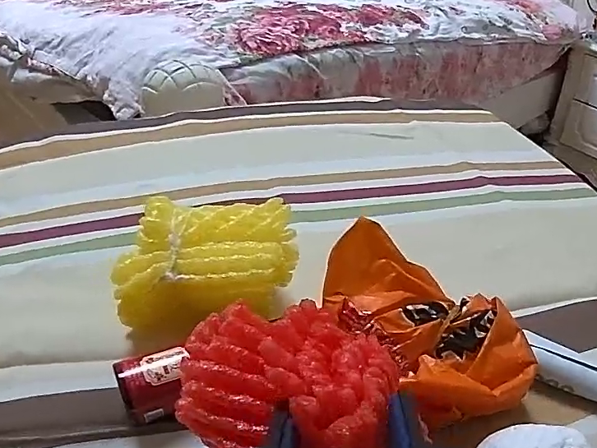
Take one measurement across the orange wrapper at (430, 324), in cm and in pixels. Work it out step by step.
Actual size: about 8.1 cm
Endpoints: (347, 230), (505, 409)
Size in the image = sqrt((505 - 347)^2 + (409 - 230)^2) = 239 px
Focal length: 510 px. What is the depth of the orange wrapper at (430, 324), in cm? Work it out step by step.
Depth = focal length * actual size / size in the image = 510 * 8.1 / 239 = 17.3 cm
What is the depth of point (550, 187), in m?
0.336
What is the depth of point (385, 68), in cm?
79.5
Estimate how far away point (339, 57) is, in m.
0.697
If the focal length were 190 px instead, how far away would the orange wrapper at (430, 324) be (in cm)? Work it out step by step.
Depth = focal length * actual size / size in the image = 190 * 8.1 / 239 = 6.4 cm
